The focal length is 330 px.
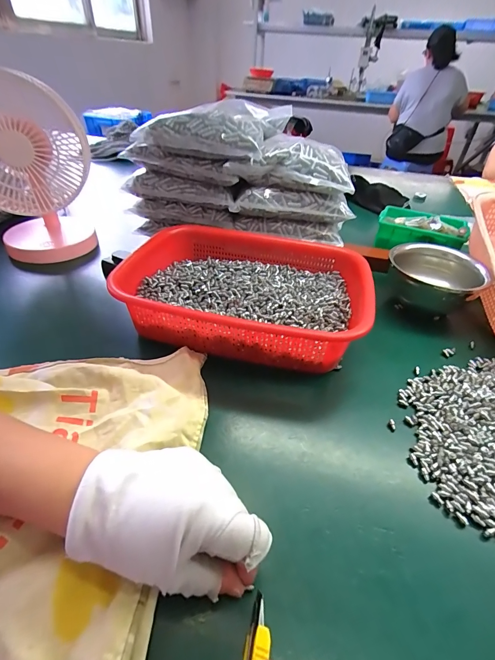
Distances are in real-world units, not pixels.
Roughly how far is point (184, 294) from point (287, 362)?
0.150 m

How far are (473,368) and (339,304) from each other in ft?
0.542

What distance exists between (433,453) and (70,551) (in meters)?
0.283

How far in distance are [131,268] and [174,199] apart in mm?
188

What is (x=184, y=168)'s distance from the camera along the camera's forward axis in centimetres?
48.2

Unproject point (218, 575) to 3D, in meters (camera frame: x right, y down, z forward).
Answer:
(-0.018, 0.147, 0.196)

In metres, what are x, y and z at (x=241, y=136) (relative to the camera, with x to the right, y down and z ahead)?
(-0.008, -0.254, 0.428)

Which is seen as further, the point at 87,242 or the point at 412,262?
the point at 87,242

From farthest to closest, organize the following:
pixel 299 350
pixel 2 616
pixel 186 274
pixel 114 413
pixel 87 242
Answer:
pixel 87 242 > pixel 186 274 > pixel 299 350 > pixel 114 413 > pixel 2 616

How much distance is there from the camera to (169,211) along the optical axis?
0.541 meters

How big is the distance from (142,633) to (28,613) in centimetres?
6.5

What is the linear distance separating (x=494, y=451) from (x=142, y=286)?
15.63 inches

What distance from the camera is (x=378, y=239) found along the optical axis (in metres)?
0.595

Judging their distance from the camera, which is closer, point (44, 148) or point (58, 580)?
point (58, 580)

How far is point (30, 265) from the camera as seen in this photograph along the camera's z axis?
1.676ft

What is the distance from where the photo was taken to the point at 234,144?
0.435 meters

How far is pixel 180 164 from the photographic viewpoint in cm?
48.9

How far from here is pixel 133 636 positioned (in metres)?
0.181

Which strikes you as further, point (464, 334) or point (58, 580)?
point (464, 334)

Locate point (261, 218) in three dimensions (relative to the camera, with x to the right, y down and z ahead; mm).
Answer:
(22, -174, 508)

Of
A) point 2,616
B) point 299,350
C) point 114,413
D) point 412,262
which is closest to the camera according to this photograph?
point 2,616

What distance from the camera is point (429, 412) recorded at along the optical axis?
1.054ft

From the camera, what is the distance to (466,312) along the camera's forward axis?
446mm
